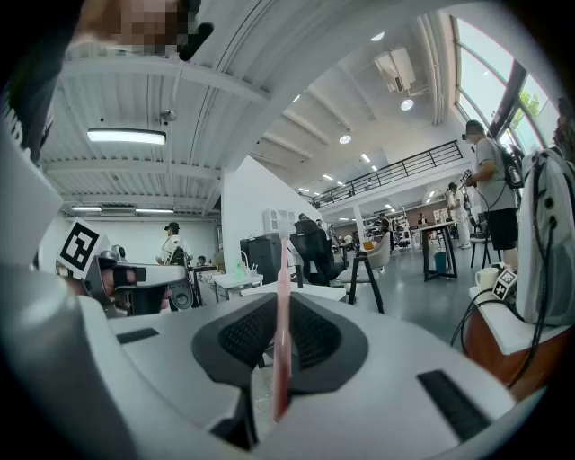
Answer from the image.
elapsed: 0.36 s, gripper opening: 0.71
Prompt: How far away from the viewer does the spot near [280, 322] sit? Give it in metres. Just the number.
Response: 0.10

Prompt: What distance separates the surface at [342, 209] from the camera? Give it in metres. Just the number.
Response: 5.93

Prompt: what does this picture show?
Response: a fisheye view from a gripper with a thin pink object upright in the middle, in a big bright white room with people, tables and equipment around.

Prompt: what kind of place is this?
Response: a large indoor workshop or lab

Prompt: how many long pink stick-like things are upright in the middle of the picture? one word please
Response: one

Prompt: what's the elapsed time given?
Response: the elapsed time is 0.36 s.

